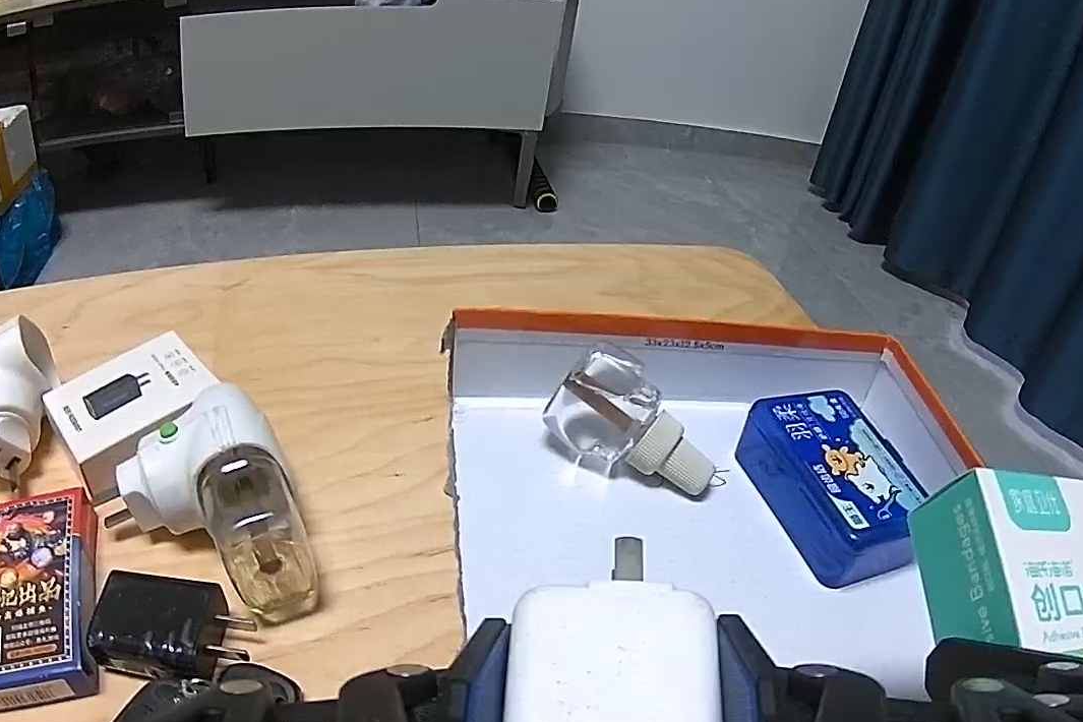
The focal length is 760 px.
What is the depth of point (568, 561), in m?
0.302
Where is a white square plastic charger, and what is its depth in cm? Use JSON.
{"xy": [611, 697], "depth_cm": 12.6}
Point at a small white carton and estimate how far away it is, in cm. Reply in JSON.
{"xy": [127, 403], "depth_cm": 28.3}
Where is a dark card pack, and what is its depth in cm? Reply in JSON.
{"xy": [20, 583], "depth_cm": 21.8}
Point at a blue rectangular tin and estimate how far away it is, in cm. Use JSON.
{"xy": [825, 486], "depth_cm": 31.1}
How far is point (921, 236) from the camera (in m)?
1.409
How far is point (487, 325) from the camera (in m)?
0.336
